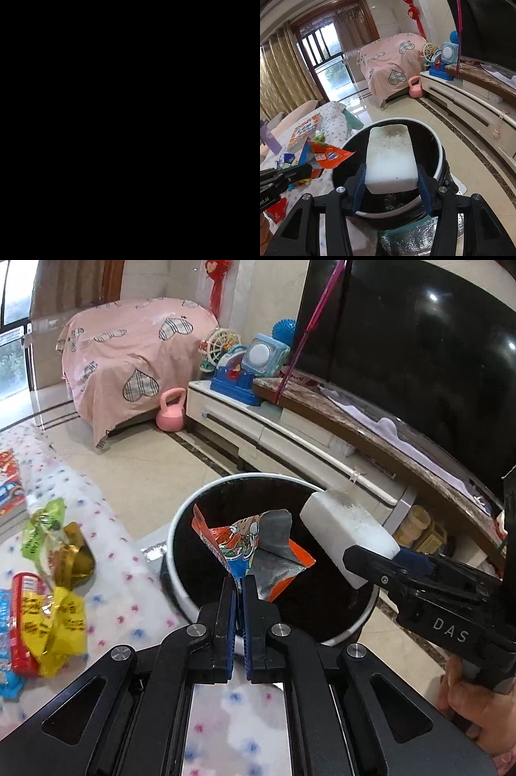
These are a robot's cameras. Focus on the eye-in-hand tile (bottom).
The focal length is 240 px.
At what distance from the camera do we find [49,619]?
0.347 feet

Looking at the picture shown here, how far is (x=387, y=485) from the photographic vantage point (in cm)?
77.2

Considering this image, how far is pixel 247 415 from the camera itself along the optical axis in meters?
0.982

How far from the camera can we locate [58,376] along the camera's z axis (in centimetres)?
192.7

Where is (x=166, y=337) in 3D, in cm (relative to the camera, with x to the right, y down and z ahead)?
(-45.9, -97.0, 98.1)

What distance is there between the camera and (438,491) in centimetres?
60.3

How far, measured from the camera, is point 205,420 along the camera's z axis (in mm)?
1182

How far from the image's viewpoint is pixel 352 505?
19.2cm

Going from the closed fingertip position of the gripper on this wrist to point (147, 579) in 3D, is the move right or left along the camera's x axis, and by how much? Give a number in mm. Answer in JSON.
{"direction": "left", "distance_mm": 83}

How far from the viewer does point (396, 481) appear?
30.86 inches

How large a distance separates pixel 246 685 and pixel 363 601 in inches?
4.74

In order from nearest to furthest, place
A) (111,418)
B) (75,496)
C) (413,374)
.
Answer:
(75,496), (413,374), (111,418)

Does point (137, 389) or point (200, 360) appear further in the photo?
point (200, 360)

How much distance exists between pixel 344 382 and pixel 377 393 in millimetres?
152

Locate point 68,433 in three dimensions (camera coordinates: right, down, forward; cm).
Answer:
(-122.3, -56.9, 118.4)

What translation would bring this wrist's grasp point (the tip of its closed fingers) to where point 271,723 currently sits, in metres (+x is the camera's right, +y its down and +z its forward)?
(0.026, 0.113, 0.003)

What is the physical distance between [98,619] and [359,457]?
92.6 centimetres

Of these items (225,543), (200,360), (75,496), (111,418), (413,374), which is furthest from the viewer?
(200,360)

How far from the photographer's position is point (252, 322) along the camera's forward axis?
3.652 feet

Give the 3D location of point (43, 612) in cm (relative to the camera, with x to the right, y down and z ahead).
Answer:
(-14.1, 6.3, 10.6)

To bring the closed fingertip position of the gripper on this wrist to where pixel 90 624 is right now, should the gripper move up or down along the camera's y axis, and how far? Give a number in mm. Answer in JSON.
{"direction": "down", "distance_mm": 51}

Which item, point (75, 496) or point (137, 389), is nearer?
point (75, 496)

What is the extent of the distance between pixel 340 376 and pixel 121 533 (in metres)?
0.991

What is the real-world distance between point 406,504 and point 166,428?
1277 mm

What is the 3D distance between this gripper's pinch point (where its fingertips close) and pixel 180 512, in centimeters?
11.8

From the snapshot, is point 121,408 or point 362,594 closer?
point 362,594

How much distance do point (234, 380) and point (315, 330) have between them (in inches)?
17.43
